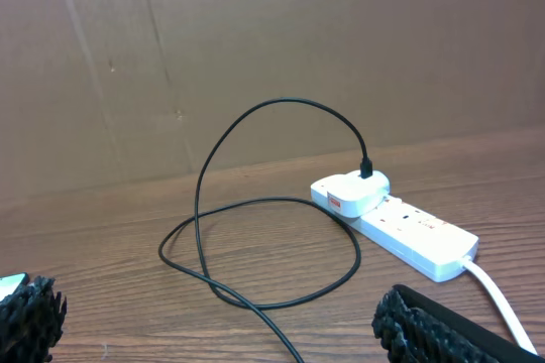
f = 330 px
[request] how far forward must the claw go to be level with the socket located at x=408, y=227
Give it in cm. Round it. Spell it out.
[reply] twenty-three centimetres
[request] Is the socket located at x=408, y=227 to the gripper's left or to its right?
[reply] right
